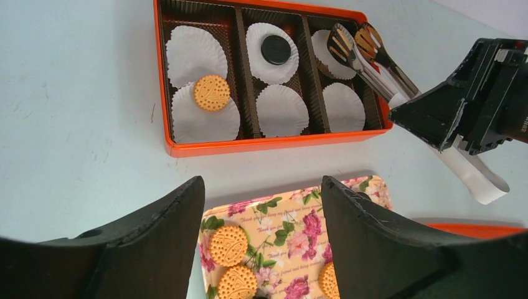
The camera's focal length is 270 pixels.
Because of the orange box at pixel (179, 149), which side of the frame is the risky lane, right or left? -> left
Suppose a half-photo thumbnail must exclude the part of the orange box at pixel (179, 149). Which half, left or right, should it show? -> right
